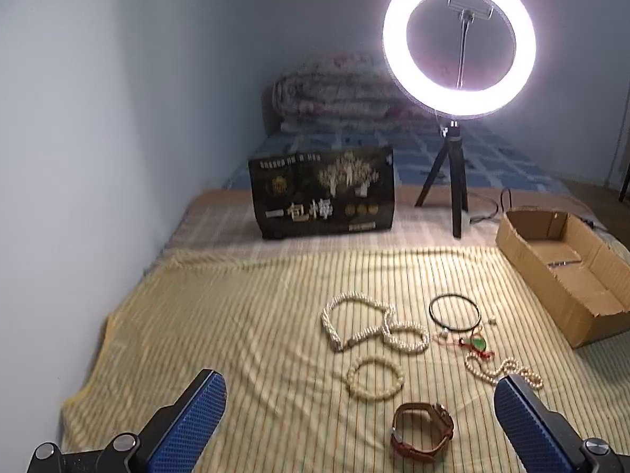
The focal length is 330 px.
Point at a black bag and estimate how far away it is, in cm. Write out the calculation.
Position in the image: (307, 192)
Endpoints: (252, 198), (393, 187)
Size in pixels = √((393 - 252)² + (198 - 187)²) = 141 px
Physical size ≈ 23.7 cm
Depth = focal length × physical size / size in pixels = 330 × 23.7 / 141 = 55.5 cm
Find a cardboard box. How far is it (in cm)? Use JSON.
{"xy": [592, 293], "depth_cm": 42.9}
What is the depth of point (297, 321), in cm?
40.5
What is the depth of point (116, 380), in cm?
31.6
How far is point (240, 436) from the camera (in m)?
0.28
